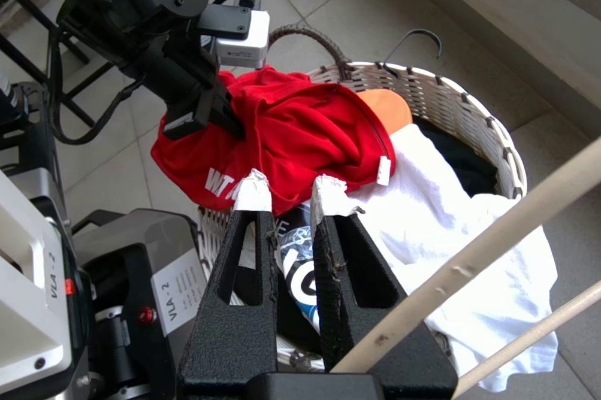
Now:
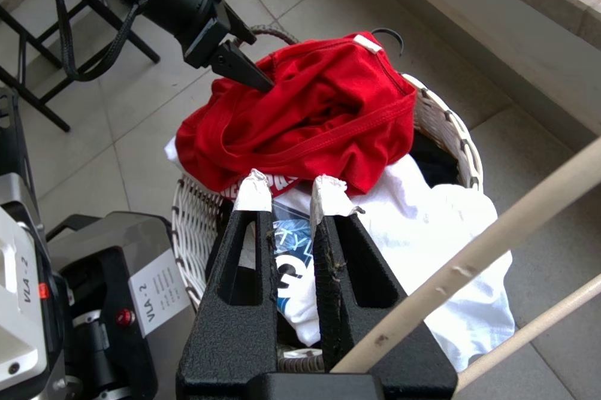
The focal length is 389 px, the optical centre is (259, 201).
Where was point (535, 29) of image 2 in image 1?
[583, 31]
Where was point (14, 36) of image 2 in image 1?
[43, 32]
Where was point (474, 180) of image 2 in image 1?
[518, 191]
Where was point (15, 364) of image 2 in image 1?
[41, 360]
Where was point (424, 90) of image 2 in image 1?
[464, 95]
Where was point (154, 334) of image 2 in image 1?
[175, 333]
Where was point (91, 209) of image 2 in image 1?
[115, 205]
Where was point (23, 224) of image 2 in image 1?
[50, 220]
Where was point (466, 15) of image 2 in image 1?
[505, 16]
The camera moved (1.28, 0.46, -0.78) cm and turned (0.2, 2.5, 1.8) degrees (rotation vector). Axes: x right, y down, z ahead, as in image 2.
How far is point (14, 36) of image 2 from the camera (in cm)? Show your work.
Match in image 1: (43, 32)
Lens distortion: small
Without the rotation = (43, 32) rotated by (-0.2, -2.5, -1.8) degrees = (15, 37)
Parallax in x = 15 - 14 = 1 px, too small to triangulate
Depth by eye ≈ 158.2 cm
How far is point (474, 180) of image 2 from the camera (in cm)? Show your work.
Match in image 1: (518, 191)
Lens distortion: small
Without the rotation = (518, 191) rotated by (-0.2, -2.5, -1.8) degrees = (494, 185)
Parallax in x = 494 - 474 = 20 px
Pixels from centre = 494 - 259 = 235 px
Depth = (focal length * move right - pixels from centre * move ahead) / parallax = (389 * 1.28 - 235 * (-0.78)) / 20 = (497.92 - (-183.3)) / 20 = 681.22 / 20 = 34.1 cm
